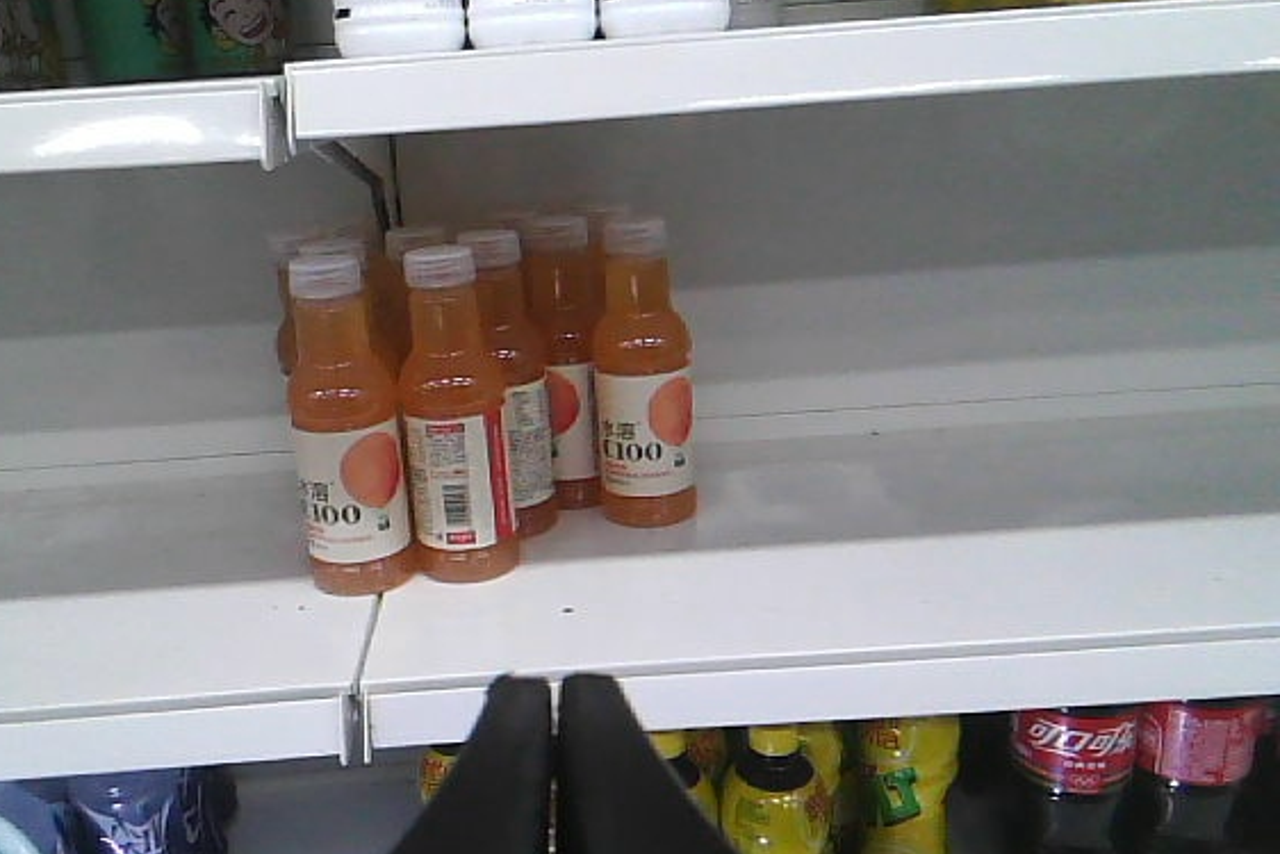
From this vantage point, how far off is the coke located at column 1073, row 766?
About 75.2 cm from the camera.

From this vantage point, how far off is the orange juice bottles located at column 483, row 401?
About 64.9 cm from the camera.

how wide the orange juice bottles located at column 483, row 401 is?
About 5.8 cm, judging by the image.

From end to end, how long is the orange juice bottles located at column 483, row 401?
20.0 cm or so.

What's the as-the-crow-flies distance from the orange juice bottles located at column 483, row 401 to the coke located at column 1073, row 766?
About 46.3 cm, straight-line.

